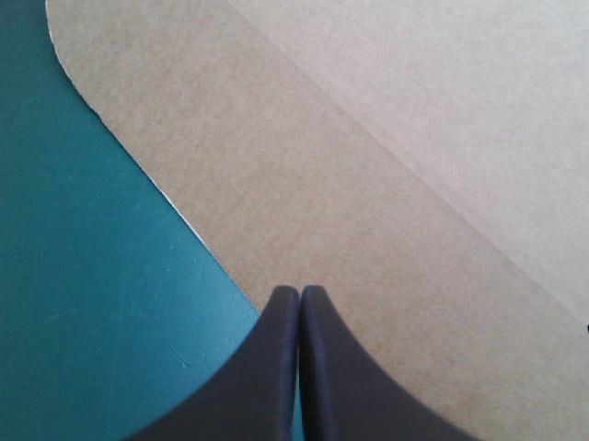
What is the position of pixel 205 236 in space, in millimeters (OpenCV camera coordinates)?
(-44, 19, 230)

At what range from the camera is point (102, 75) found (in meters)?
0.271

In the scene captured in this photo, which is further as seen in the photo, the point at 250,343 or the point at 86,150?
the point at 86,150

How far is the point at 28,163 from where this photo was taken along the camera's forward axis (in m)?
0.252

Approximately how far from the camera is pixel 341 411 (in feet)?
0.217

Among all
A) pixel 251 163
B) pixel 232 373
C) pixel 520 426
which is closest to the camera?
pixel 232 373

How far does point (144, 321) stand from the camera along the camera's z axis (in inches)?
8.52

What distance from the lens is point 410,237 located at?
22.2 centimetres

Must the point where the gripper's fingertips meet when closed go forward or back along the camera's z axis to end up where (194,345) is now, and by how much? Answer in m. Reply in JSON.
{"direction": "forward", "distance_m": 0.088}

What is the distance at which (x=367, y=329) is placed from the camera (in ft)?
0.680

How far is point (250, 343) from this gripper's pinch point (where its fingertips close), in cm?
3.5

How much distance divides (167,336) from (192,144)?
10.1 cm

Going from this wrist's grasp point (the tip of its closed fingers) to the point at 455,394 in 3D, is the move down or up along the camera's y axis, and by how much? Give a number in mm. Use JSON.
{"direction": "down", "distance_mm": 51}

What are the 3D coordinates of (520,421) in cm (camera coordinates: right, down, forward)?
(9.4, 9.2, 19.0)

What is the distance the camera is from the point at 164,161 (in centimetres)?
24.7

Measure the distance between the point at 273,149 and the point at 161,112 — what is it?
6.9cm

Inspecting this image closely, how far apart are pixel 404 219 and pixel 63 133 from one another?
0.193 m

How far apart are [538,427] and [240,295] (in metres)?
0.138

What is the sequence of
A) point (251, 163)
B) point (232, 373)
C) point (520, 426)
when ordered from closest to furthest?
point (232, 373) → point (520, 426) → point (251, 163)

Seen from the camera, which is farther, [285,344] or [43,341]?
[43,341]

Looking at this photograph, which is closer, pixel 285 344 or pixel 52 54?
pixel 285 344

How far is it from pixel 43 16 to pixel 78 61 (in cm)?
4.8

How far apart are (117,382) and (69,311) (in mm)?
42

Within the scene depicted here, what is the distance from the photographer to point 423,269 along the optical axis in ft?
0.707

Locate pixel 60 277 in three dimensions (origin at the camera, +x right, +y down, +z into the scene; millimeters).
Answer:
(-116, 39, 227)

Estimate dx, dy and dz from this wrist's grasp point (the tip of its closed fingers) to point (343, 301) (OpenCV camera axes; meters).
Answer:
(0.022, 0.016, 0.090)

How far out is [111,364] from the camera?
210mm
